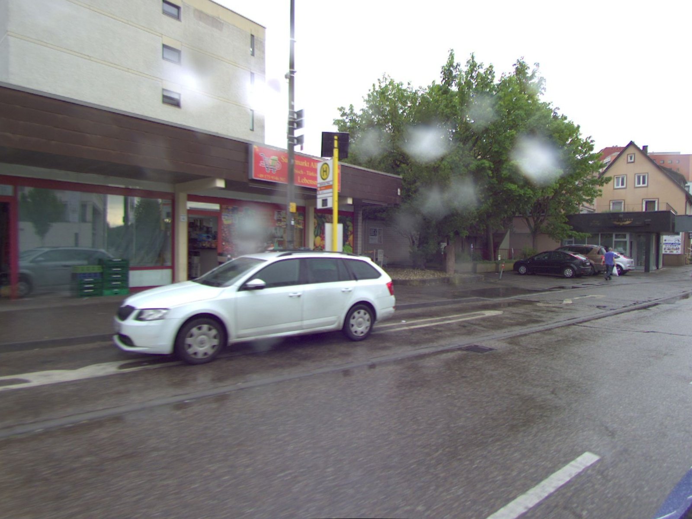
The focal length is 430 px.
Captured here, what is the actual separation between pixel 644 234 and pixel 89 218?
133ft

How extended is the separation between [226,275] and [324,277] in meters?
1.60

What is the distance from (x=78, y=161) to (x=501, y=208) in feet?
77.2

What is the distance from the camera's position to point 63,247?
10.7m

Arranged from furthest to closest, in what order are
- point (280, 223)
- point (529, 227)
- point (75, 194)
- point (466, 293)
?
point (529, 227) → point (280, 223) → point (466, 293) → point (75, 194)

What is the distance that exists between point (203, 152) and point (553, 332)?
896 cm

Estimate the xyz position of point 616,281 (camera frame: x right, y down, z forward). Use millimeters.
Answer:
(13513, 1049, 20967)

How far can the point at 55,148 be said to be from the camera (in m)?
8.44

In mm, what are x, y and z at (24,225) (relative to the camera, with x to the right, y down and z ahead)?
(-7325, -760, 10066)

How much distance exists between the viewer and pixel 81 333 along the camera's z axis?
22.0 feet

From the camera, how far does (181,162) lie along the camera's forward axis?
10.3m

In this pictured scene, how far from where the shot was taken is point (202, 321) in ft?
18.9

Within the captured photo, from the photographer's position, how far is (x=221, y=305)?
19.4 ft

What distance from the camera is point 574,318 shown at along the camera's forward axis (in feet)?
33.2

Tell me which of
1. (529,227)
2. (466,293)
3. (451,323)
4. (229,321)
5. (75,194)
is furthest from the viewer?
(529,227)

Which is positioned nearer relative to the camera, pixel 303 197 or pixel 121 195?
pixel 121 195

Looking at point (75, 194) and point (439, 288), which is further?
point (439, 288)

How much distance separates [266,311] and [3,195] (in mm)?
7500

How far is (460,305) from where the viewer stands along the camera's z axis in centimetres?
1208

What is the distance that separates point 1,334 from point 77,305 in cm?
261

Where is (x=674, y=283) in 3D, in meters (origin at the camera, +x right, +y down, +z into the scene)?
(16.42, 1.18, 20.88)

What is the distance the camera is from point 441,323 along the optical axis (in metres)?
8.96

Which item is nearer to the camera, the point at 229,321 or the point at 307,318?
the point at 229,321
